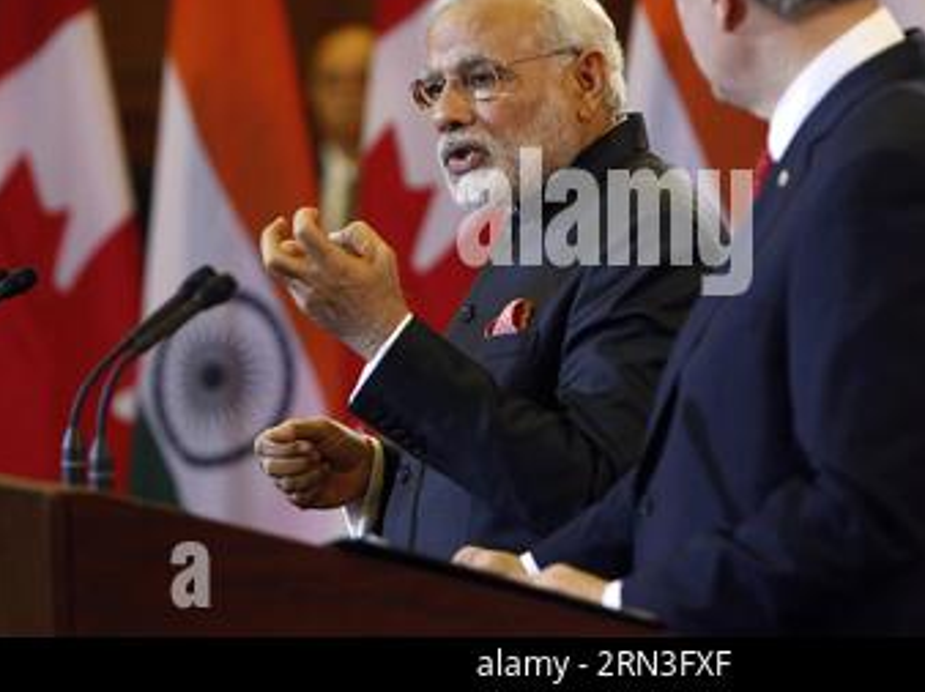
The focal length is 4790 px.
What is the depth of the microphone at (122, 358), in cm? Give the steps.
Opposite edges: (201, 266), (68, 485)
Actual span parallel to the image plane ≈ 27.4 cm
Span in the image = √((201 - 68)² + (485 - 266)²) = 256 px
Distance = focal length × actual span / span in the image = 4790 × 27.4 / 256 = 512.7 cm
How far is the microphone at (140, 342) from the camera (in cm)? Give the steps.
Opposite edges: (226, 271), (87, 485)
Actual span parallel to the image plane ≈ 27.3 cm
Span in the image = √((226 - 87)² + (485 - 271)²) = 255 px
Distance = focal length × actual span / span in the image = 4790 × 27.3 / 255 = 512.8 cm
